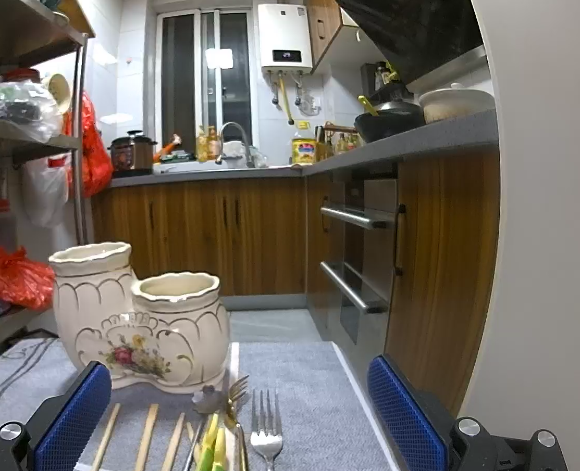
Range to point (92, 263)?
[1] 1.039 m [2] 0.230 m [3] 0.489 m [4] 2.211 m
[2] 0.230 m
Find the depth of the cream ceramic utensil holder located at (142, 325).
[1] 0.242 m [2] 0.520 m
[1] 0.242 m
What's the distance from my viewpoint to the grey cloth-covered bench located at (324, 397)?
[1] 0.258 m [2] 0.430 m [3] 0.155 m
[1] 0.258 m
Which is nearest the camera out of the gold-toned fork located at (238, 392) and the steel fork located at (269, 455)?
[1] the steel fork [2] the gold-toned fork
[1] the steel fork
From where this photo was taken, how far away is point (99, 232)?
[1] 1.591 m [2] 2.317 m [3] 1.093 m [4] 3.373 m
[1] 1.591 m
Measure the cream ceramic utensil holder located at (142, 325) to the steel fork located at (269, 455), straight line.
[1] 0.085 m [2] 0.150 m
[2] 0.150 m
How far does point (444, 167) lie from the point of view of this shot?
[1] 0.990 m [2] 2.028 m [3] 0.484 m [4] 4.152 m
[3] 0.484 m
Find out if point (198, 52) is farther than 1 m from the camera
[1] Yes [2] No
[1] Yes
